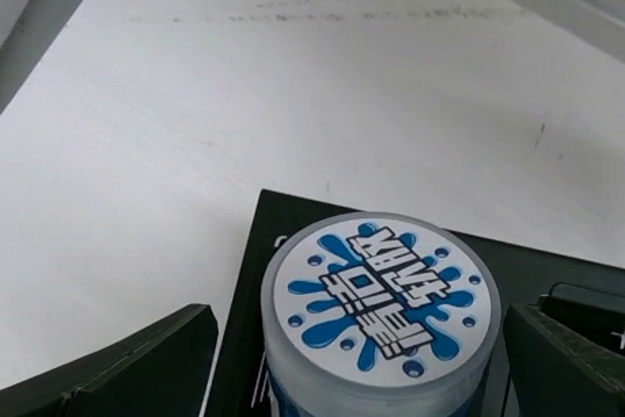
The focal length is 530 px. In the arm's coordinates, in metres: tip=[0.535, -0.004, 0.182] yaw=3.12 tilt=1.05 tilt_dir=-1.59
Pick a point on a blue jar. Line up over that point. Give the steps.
Blue jar: at (378, 359)
Spot straight below the gripper: (357, 315)
Gap right in the picture ≈ 0.006 m
Gap up in the picture ≈ -0.012 m
Picture right, in the arm's axes = (cos(yaw), sin(yaw)) = (cos(3.12), sin(3.12)) = (-1.000, 0.022)
Picture up, in the arm's axes = (-sin(yaw), cos(yaw)) = (-0.022, -1.000)
Move = gap right × picture right + gap up × picture up = 0.006 × (-1.000, 0.022) + (-0.012) × (-0.022, -1.000) = (-0.006, 0.012) m
Target = tip + move = (0.535, -0.004) + (-0.006, 0.012) = (0.529, 0.008) m
Distance to move = √((-0.006)² + 0.012²) = 0.013 m
Lined up before the move (within 0.02 m)? 0.013 < 0.02, so yes
